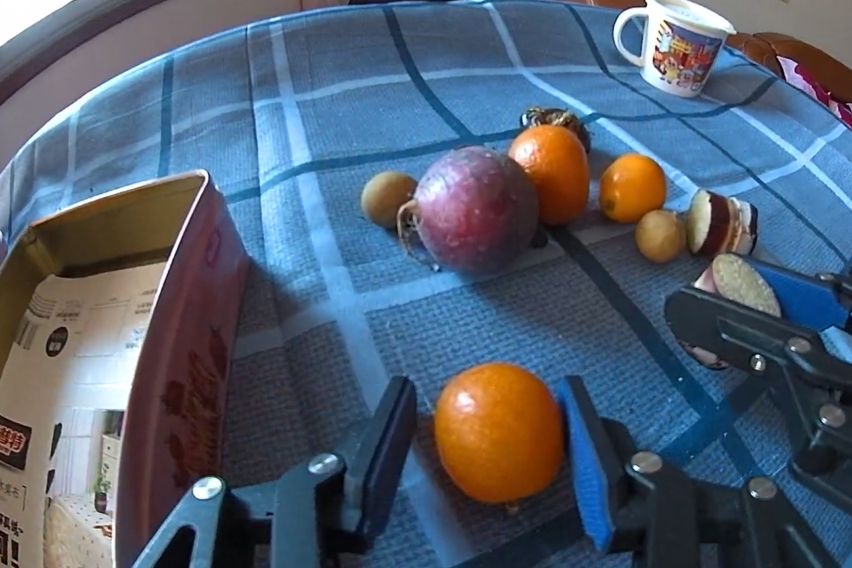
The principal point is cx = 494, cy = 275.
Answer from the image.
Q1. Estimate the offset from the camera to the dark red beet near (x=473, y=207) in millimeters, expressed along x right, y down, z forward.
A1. [-4, -27, 138]

